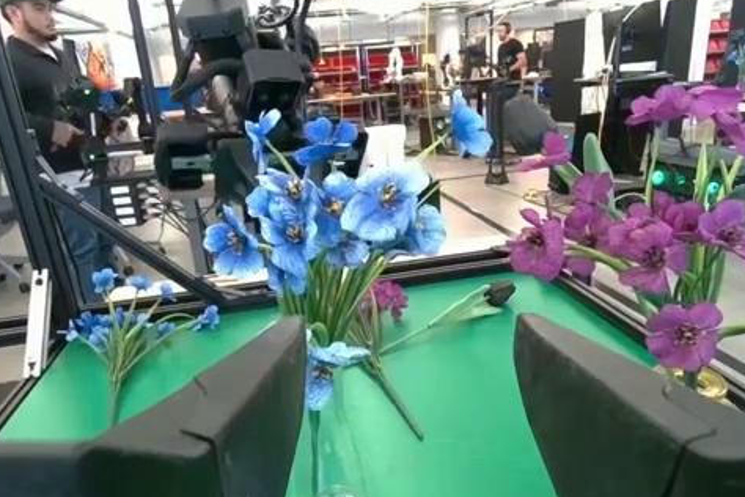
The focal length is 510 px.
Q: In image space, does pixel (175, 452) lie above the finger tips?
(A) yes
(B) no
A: (B)
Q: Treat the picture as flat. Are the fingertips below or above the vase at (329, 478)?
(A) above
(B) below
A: (A)
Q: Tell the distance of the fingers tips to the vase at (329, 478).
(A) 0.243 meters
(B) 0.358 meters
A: (B)
